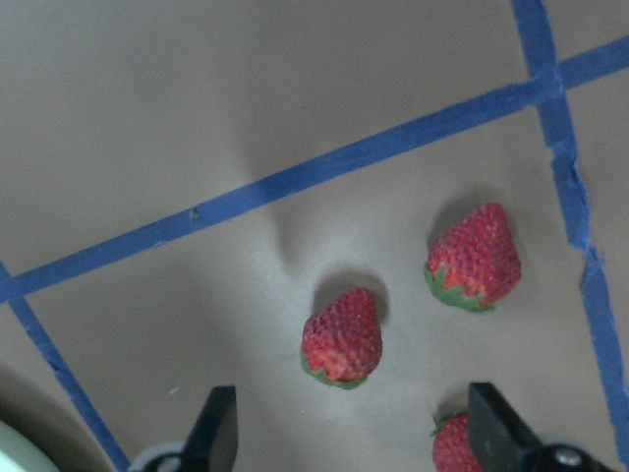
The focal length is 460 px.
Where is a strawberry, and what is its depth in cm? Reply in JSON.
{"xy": [473, 267], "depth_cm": 15.1}
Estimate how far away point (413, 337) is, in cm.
19.2
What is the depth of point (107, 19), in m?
0.162
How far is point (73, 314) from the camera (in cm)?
20.7
